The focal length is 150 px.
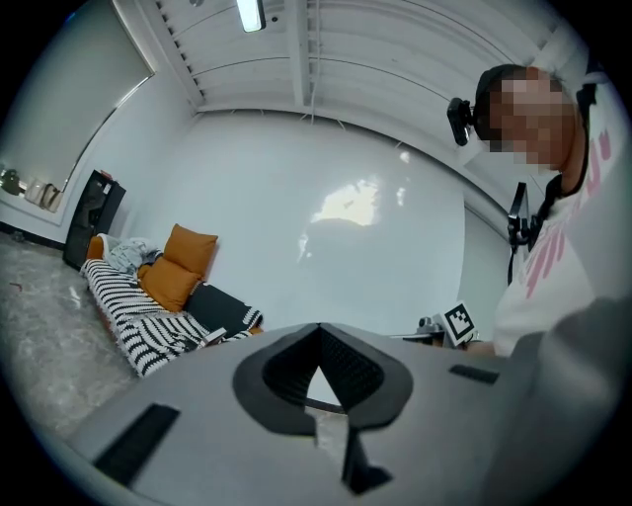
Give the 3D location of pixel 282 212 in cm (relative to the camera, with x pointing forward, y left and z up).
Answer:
(119.3, 27.9, 31.3)

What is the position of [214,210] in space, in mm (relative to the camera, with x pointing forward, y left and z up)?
(1195, 941, 377)

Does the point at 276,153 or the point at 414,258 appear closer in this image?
the point at 414,258

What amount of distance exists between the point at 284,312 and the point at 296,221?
2.326ft

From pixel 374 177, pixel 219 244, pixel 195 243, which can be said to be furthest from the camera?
pixel 374 177

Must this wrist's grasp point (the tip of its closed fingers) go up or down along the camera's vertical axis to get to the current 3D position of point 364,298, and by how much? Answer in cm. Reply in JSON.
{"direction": "down", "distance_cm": 31.1}

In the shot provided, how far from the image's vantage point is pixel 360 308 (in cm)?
104.9

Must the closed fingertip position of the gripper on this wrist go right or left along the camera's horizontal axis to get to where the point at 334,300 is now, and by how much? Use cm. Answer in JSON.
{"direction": "right", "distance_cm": 12.1}

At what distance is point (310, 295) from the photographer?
1064 millimetres

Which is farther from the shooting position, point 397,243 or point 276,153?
point 276,153

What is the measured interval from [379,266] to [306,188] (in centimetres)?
89.9

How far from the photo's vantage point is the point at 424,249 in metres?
1.152

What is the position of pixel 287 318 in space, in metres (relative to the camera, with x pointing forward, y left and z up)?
(1.027, 0.211, -0.500)

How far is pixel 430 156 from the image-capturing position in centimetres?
139.6

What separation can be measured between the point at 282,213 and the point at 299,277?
53.3cm

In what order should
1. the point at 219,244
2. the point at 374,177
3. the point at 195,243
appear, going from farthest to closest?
the point at 374,177 > the point at 219,244 > the point at 195,243

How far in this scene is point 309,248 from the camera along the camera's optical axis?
3.728ft

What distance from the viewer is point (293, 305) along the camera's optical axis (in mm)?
1048

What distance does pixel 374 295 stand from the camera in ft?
3.515

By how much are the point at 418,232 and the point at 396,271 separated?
430 millimetres

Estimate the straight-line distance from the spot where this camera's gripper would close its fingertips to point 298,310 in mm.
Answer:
1018

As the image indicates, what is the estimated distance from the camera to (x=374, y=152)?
1.358 m

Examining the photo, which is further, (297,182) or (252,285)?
(297,182)

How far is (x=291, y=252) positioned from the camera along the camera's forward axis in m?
1.128

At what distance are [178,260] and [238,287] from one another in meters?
0.561

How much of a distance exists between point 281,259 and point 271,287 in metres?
0.225

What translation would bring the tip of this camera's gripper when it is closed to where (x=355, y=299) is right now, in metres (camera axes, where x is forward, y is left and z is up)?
(0.953, -0.278, -0.315)
